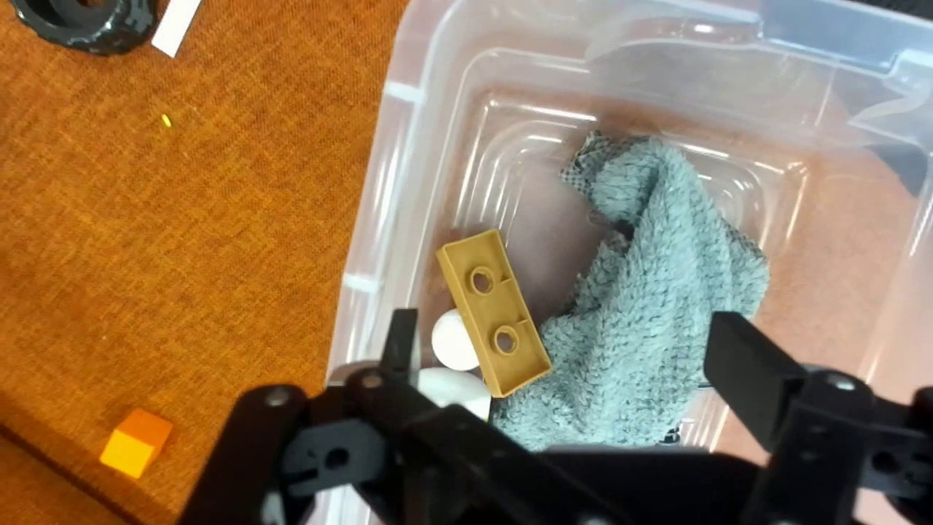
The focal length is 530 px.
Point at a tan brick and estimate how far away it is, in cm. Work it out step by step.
Position in the image: (496, 309)
Edge pixels: (464, 238), (523, 386)
Size in pixels = sqrt((523 - 464)**2 + (386 - 238)**2) = 159 px
Real size ~ 8.9 cm
Distance from the camera = focal length * real size / size in pixels = 530 * 8.9 / 159 = 29.7 cm
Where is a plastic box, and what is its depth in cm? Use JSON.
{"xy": [394, 211], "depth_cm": 19.6}
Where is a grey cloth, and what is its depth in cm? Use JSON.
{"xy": [649, 298], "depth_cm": 27.5}
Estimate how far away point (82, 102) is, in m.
0.30
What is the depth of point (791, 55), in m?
0.19
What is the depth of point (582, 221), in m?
0.33
